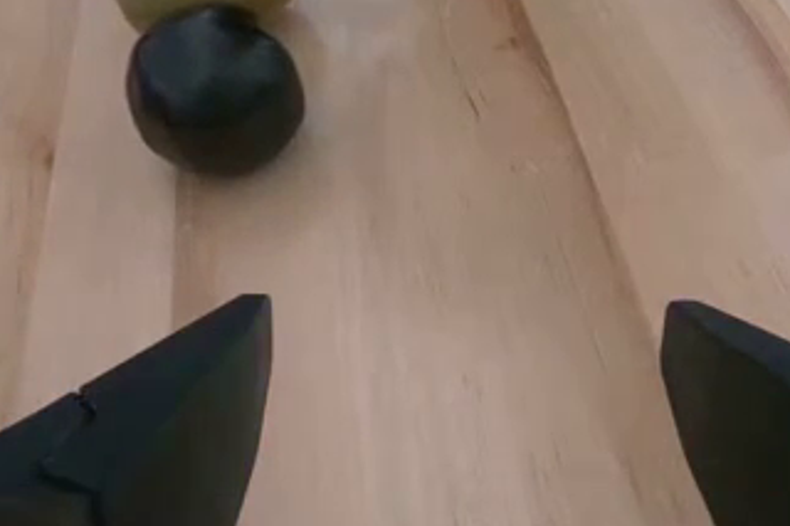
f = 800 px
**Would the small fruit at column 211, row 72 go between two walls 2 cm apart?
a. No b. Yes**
a. No

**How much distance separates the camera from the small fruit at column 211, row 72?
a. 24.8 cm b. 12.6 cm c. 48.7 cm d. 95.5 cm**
a. 24.8 cm

